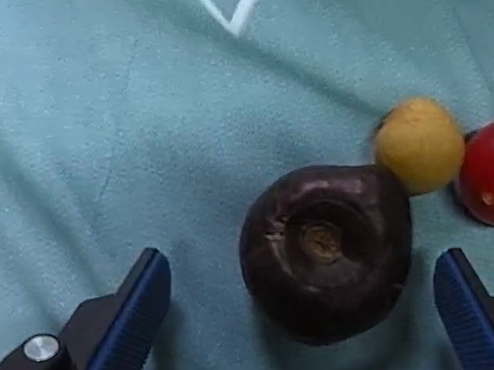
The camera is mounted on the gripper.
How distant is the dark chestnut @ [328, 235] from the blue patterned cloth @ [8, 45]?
121 millimeters
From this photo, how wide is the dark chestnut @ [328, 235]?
42 millimeters
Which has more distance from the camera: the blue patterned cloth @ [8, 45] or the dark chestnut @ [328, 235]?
the blue patterned cloth
